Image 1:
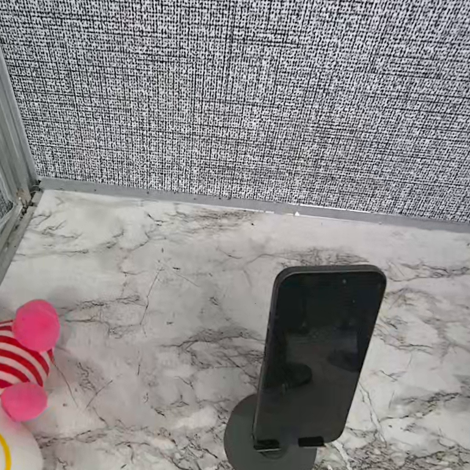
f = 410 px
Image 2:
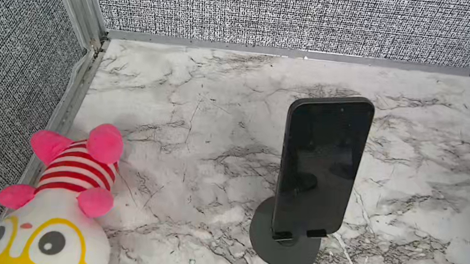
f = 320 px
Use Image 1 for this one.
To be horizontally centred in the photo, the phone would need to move left.
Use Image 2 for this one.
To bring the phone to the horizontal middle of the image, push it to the left.
